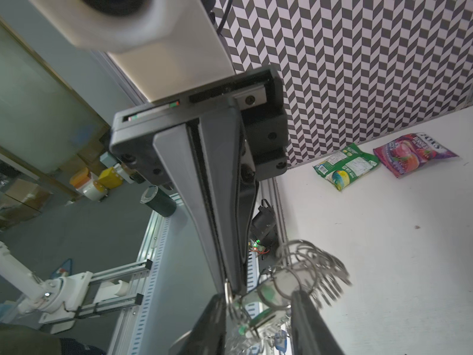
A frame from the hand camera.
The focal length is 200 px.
the green packet width estimate: 15.0 cm
